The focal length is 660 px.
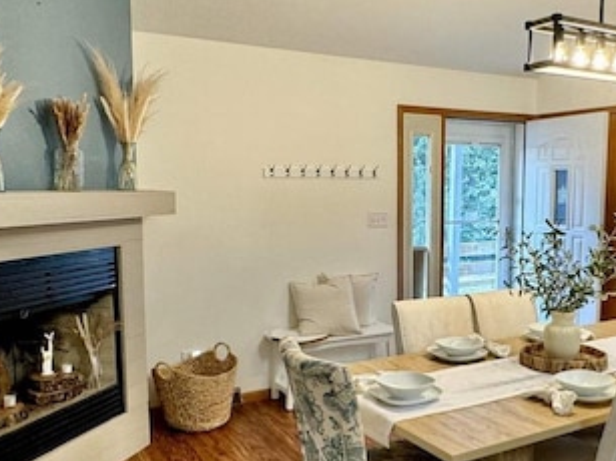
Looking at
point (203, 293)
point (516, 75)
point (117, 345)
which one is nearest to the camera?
point (117, 345)

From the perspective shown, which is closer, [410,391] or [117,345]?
[410,391]

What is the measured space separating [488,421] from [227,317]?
8.66ft

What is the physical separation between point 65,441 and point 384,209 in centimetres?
267

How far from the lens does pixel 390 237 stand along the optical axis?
16.2 ft

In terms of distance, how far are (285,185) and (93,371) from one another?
1734 millimetres

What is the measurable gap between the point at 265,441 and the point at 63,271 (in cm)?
148

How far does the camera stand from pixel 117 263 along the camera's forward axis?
11.7 ft

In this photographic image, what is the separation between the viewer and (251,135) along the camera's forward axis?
173 inches

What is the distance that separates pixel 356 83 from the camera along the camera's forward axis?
4721 mm

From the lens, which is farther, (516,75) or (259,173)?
(516,75)

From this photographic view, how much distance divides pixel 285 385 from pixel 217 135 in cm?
166

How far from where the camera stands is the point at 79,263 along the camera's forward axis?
3.29 meters

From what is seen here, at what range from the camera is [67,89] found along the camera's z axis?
11.2ft

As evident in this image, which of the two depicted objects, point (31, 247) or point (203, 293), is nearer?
point (31, 247)

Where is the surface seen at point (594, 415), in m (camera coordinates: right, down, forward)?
(0.94, 0.61, 2.03)

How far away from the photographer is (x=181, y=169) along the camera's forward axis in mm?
4206

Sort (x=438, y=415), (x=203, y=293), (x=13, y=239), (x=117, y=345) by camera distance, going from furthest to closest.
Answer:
(x=203, y=293)
(x=117, y=345)
(x=13, y=239)
(x=438, y=415)

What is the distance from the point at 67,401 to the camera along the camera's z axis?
3260 millimetres

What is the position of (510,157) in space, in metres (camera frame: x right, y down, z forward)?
(1.72, -0.62, 5.49)

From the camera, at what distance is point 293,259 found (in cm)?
461

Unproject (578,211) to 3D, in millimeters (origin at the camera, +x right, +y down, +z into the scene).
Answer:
(2105, -148, 4941)

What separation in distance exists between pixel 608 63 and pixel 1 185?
239 centimetres
